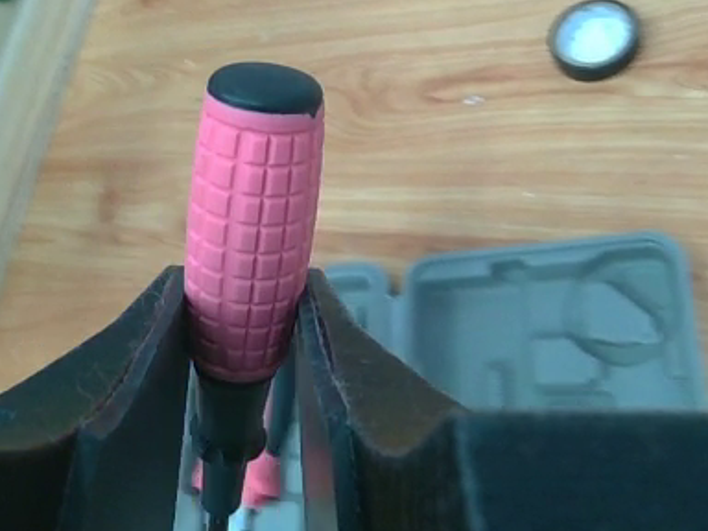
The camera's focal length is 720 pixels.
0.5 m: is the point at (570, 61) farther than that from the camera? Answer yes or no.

no

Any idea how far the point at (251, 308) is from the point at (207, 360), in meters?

0.014 m

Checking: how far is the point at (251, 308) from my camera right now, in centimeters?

12.1 cm

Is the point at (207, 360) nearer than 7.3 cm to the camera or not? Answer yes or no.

no

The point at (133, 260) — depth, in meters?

0.471 m

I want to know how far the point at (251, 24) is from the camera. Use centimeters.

49.1 cm

